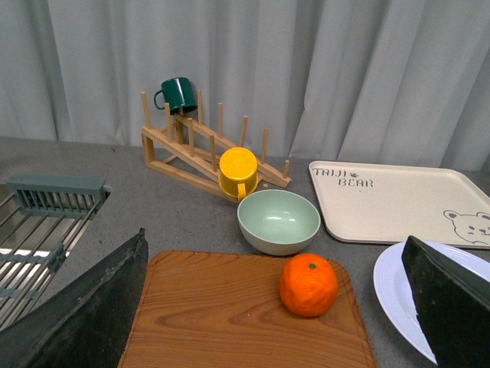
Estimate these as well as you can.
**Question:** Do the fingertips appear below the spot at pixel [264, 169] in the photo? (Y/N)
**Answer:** Y.

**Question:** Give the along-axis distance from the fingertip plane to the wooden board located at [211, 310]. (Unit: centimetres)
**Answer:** 18.9 cm.

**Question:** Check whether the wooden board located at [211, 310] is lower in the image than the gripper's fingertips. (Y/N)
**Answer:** Y.

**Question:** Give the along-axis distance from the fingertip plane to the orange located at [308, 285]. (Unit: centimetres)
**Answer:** 18.1 cm.

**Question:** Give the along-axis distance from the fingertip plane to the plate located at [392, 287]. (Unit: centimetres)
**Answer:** 22.4 cm.

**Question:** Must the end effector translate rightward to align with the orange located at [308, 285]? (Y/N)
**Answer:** Y.

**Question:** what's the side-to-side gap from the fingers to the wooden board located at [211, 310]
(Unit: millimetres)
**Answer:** Left 53 mm.

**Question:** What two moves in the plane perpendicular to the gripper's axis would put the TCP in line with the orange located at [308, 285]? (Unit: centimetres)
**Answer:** Right 6.7 cm, then down 21.7 cm.

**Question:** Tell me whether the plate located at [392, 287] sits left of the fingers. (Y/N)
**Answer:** N.

